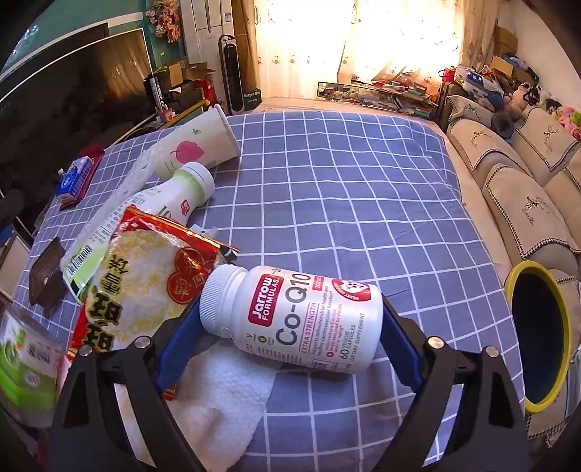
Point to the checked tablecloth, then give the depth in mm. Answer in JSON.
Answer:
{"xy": [345, 203], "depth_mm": 194}

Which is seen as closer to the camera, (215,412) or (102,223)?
(215,412)

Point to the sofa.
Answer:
[516, 174]

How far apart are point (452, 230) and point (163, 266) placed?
236 millimetres

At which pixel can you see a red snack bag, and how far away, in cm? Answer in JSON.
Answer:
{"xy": [145, 287], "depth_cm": 10.2}

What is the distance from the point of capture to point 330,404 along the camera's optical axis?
9.8 cm

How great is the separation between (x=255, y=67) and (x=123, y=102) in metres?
1.563

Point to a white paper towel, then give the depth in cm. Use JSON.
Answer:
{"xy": [225, 392], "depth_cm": 10.4}

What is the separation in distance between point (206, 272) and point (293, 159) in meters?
0.166

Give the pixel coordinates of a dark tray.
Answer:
(45, 276)

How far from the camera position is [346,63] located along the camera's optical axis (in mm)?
1846

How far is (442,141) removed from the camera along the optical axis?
0.898 feet

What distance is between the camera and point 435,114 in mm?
1673

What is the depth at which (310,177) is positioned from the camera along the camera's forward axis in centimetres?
21.9

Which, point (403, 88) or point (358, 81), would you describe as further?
point (358, 81)

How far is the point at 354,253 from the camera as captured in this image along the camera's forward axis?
0.161 metres

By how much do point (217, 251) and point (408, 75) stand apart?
276.5 cm

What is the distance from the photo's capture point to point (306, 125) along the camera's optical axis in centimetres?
25.9

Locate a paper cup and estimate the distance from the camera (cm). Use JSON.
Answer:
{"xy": [196, 145], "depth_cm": 18.4}

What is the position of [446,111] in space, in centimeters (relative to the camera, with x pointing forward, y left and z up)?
(146.3, -149.9, 119.5)

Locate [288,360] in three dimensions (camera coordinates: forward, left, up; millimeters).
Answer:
(92, 0, -57)

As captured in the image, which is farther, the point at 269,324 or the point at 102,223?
the point at 102,223

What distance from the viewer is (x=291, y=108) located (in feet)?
5.703
